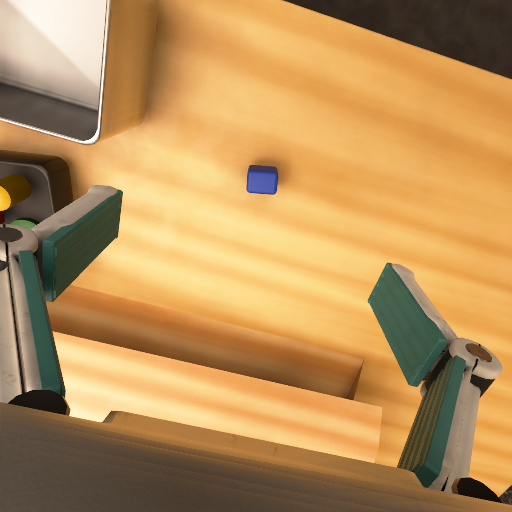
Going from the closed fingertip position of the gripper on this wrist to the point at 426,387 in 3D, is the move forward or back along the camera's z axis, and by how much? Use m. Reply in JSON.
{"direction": "back", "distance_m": 0.038}

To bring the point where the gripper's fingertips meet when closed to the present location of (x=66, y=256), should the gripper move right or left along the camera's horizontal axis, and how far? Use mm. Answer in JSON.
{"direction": "left", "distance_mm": 64}

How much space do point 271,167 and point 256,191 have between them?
2.5 cm

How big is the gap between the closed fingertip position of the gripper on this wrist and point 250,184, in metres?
0.118

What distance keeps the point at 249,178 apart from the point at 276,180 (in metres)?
0.021

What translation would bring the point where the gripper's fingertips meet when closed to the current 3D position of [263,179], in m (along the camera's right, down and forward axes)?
(0.007, -0.057, 0.102)

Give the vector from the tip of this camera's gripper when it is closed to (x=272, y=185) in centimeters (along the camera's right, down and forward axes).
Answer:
(1.4, -5.3, 10.4)

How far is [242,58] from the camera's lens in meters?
0.259

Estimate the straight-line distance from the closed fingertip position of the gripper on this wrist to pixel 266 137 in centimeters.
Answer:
14.5

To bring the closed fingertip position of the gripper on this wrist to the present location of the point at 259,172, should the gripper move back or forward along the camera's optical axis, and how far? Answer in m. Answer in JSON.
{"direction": "forward", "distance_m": 0.101}

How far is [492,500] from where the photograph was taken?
60mm

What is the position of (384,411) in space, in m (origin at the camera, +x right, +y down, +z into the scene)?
(0.150, 0.182, 0.420)

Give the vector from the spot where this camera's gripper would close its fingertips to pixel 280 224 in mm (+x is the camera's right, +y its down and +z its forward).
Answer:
(23, -27, 145)

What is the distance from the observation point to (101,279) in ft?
1.141

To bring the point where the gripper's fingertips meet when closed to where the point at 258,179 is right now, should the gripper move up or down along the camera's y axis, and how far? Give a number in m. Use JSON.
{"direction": "up", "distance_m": 0.057}

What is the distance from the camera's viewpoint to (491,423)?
42.4cm

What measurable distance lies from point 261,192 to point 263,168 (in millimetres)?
20

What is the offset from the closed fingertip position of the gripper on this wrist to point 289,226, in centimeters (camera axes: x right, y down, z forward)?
(3.1, -2.5, 14.5)

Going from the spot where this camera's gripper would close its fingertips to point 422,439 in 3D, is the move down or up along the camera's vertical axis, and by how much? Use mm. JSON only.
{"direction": "down", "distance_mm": 48}

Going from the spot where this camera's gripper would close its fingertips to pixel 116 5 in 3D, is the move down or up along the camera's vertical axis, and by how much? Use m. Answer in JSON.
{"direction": "up", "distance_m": 0.125}
